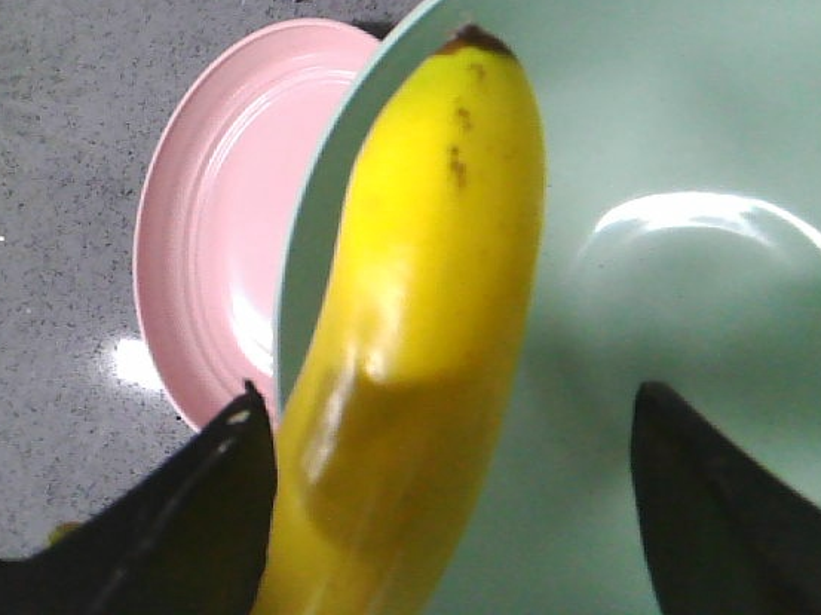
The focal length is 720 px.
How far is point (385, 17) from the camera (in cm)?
34.6
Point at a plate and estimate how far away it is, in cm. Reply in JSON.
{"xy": [235, 153], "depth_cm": 38.3}
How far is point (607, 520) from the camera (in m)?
0.226
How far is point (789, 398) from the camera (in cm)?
21.4
